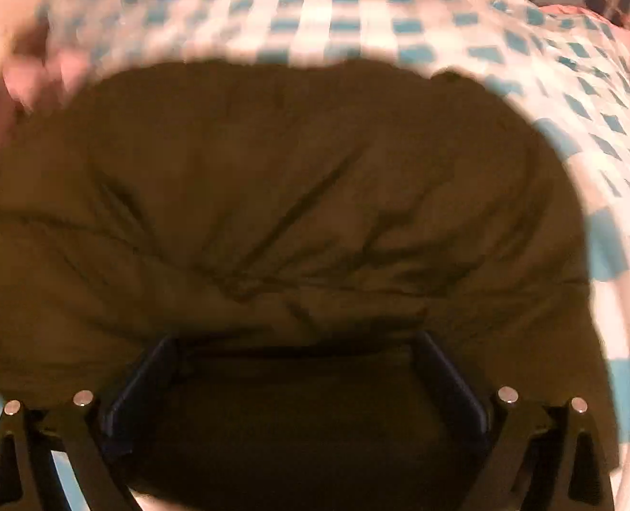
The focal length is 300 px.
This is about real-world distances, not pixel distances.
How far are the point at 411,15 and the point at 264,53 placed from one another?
0.910ft

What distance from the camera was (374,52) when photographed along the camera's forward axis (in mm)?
357

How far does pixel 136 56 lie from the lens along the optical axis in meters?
0.426

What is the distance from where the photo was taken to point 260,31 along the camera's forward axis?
1.370ft

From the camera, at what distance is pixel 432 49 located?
334mm

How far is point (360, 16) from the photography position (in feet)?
1.312

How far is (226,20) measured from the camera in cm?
44.6

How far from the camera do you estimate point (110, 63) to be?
1.375 ft

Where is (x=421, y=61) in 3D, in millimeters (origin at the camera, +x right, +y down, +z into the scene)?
(152, -266, 324)

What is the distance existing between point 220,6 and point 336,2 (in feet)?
0.886

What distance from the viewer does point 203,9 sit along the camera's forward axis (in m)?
0.471

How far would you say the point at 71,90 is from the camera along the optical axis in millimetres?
386

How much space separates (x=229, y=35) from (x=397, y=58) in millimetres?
321

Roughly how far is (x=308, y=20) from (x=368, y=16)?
110mm

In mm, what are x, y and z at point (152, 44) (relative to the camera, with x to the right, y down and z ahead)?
(-340, -458, 439)

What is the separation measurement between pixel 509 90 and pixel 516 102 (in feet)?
0.098

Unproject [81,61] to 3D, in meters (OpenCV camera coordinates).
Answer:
(-0.499, -0.426, 0.378)
